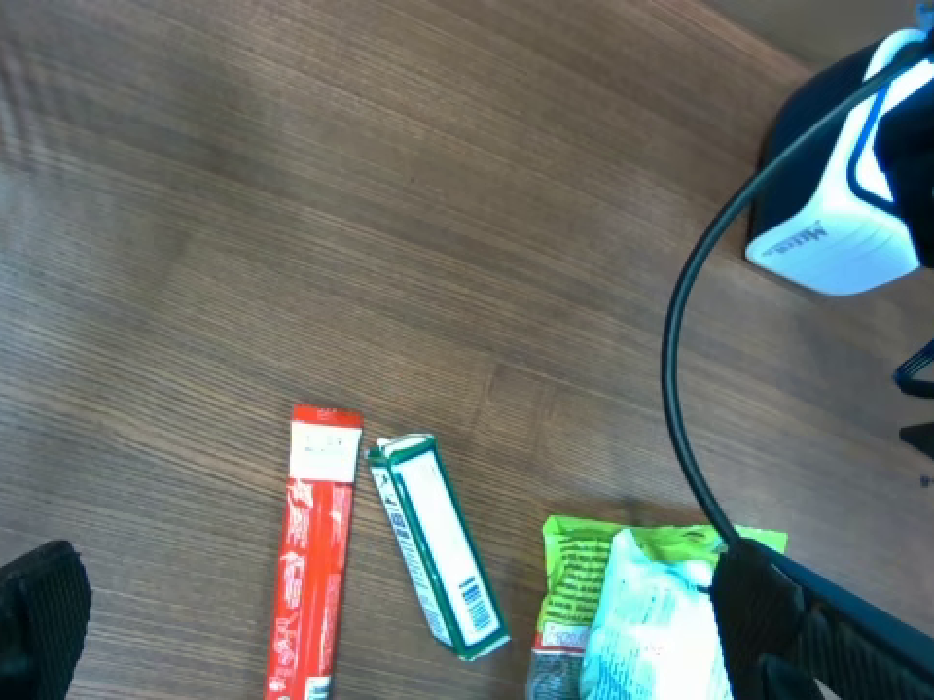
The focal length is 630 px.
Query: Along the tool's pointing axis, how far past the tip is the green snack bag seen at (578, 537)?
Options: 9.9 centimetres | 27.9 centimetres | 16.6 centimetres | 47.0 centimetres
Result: 16.6 centimetres
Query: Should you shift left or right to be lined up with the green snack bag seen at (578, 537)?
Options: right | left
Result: right
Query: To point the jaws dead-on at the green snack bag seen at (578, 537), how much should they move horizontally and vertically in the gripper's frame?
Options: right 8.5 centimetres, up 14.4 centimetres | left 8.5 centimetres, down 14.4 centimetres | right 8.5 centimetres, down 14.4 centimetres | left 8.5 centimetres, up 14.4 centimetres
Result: right 8.5 centimetres, down 14.4 centimetres
